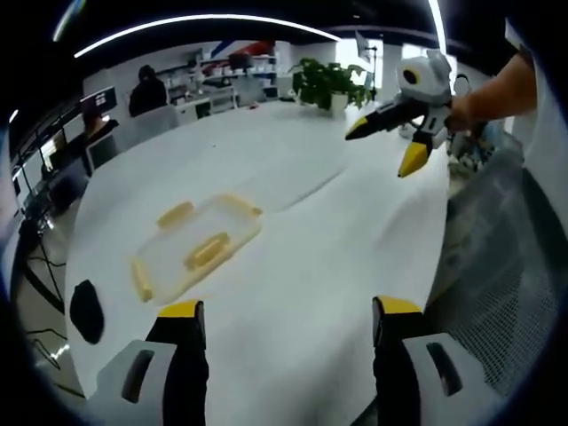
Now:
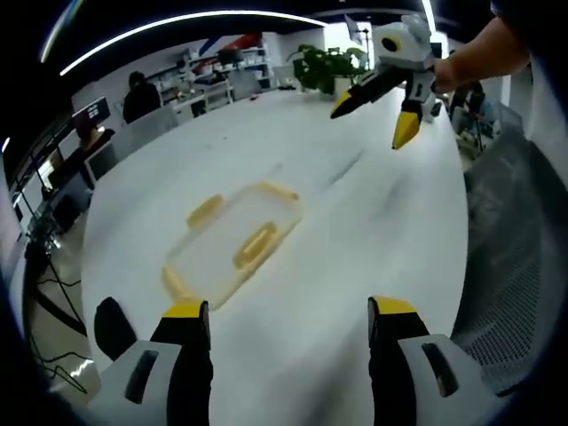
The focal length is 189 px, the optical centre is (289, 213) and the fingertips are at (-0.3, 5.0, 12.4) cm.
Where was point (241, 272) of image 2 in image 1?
[193, 274]
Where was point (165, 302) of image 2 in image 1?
[130, 291]
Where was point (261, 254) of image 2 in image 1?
[213, 260]
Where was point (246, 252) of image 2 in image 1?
[196, 257]
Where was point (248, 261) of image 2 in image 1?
[200, 265]
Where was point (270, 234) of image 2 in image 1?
[222, 244]
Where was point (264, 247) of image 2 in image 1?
[216, 254]
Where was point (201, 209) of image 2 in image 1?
[171, 213]
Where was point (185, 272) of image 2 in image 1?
[150, 267]
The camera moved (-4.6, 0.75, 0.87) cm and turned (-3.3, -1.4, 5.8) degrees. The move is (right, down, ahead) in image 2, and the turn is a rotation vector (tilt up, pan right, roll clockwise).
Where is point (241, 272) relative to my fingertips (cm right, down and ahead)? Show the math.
In image 1: (193, 274)
Lens distortion: too large to triangulate
Estimated depth: about 17.9 cm
Right of the camera: about -4.7 cm
Down from the camera: about 5.8 cm
From the fingertips = (right, down, depth) - fingertips = (-4.7, 5.8, 17.9) - (-0.3, 5.0, 12.4) = (-4.4, 0.8, 5.5) cm
Is that point where the fingertips would close? no
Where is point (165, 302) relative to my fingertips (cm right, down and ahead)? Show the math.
In image 1: (130, 291)
Lens distortion: too large to triangulate
Estimated depth: about 16.4 cm
Right of the camera: about -14.1 cm
Down from the camera: about 10.1 cm
From the fingertips = (right, down, depth) - fingertips = (-14.1, 10.1, 16.4) - (-0.3, 5.0, 12.4) = (-13.8, 5.1, 4.0) cm
Is that point where the fingertips would close? no
